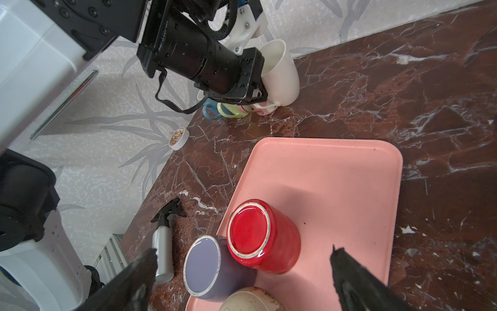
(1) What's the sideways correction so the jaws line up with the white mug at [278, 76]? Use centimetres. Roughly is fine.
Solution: Close to 7 centimetres right.
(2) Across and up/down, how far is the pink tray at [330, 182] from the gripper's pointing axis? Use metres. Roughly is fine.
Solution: To line the gripper up with the pink tray at [330, 182] in its own frame, it should move 0.15 metres right and 0.08 metres down.
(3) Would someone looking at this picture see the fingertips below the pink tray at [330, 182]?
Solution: Yes.
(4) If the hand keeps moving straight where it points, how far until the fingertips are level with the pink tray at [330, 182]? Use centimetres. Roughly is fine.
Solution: The pink tray at [330, 182]: 18 centimetres.
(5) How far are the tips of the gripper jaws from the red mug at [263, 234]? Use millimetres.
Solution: Distance is 143 millimetres.
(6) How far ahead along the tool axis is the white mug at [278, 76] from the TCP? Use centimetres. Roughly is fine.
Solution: About 27 centimetres.
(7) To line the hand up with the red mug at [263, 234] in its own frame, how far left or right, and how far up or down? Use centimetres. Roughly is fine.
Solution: The in-plane displacement from the gripper axis to the red mug at [263, 234] amounts to 3 centimetres right and 10 centimetres down.
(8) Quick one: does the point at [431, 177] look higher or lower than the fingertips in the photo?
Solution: The point at [431, 177] is higher in the photo.
